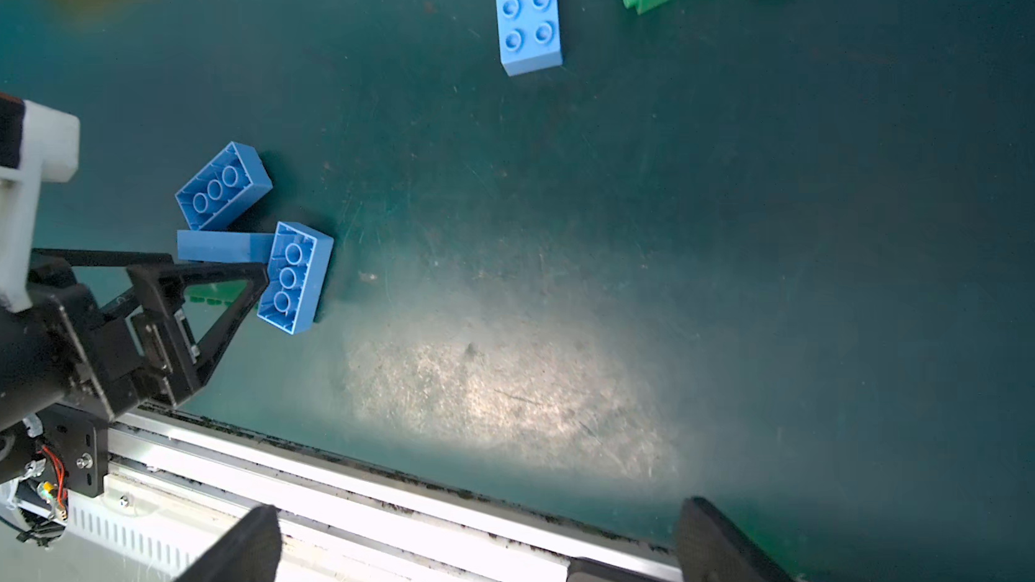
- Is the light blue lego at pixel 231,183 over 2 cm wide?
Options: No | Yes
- Yes
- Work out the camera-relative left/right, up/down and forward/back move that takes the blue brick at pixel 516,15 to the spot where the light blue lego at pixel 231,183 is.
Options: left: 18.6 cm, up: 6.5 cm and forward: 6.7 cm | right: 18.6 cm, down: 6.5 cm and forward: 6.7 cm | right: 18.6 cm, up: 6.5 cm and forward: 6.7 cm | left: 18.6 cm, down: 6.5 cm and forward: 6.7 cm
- left: 18.6 cm, down: 6.5 cm and forward: 6.7 cm
